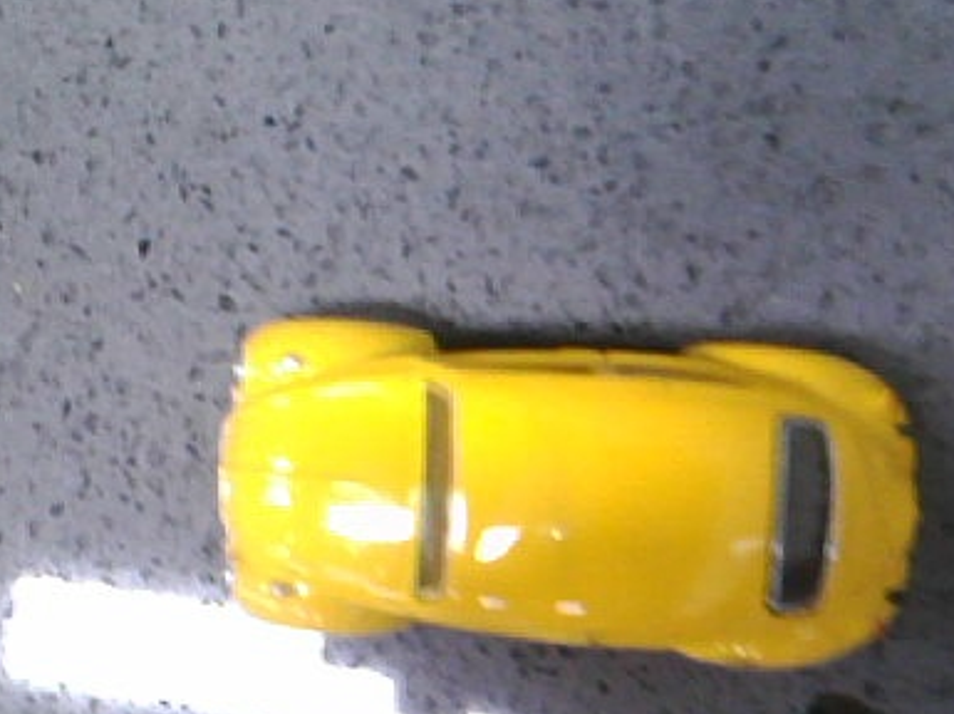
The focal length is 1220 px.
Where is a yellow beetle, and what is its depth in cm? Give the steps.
Pixel: (712, 499)
Endpoints: (222, 463), (916, 517)
Apparent span = √((916 − 222)² + (517 − 463)²) = 696 px
True span ≈ 10.1 cm
Distance from the camera = focal length × true span ÷ apparent span = 1220 × 10.1 ÷ 696 = 17.7 cm
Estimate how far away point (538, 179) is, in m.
0.20
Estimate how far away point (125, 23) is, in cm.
20.3
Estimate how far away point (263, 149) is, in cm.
20.1
